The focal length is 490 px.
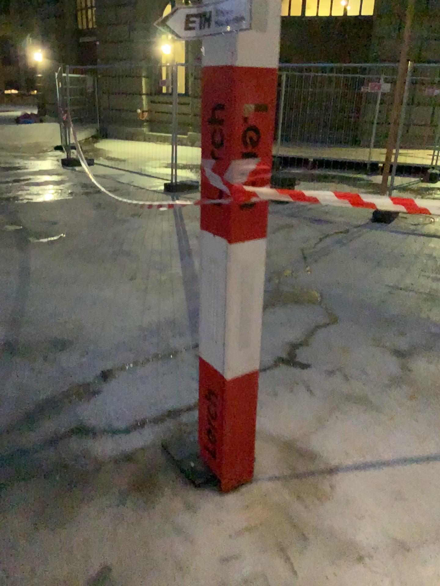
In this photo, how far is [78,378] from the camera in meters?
2.65

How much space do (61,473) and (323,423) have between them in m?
1.22

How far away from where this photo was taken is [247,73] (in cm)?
135

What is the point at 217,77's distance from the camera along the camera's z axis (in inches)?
53.9

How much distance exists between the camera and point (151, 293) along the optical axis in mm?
3914

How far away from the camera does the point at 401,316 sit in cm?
370

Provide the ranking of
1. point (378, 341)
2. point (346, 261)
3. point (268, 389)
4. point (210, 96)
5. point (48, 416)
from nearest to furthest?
1. point (210, 96)
2. point (48, 416)
3. point (268, 389)
4. point (378, 341)
5. point (346, 261)

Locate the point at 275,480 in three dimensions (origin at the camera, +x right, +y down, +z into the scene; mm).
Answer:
(230, 799, 2002)

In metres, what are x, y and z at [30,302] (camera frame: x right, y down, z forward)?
(-1.40, 0.12, 3.60)

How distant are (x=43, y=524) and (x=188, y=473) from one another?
1.87 ft

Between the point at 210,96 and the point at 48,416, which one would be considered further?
the point at 48,416

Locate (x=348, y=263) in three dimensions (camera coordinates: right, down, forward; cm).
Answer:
(130, -24, 491)

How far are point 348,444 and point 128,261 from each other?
303cm

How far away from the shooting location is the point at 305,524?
1799 millimetres

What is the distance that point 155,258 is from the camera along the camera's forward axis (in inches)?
190

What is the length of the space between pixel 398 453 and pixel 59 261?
3.42 meters

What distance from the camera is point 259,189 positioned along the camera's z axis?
1486 millimetres

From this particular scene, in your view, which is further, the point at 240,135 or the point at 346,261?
the point at 346,261

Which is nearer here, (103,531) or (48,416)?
(103,531)

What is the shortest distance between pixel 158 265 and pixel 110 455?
2700 millimetres

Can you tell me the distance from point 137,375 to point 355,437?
1.19 m

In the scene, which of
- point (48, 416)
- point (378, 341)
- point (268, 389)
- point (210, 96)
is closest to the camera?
point (210, 96)

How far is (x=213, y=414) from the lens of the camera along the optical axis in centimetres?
181
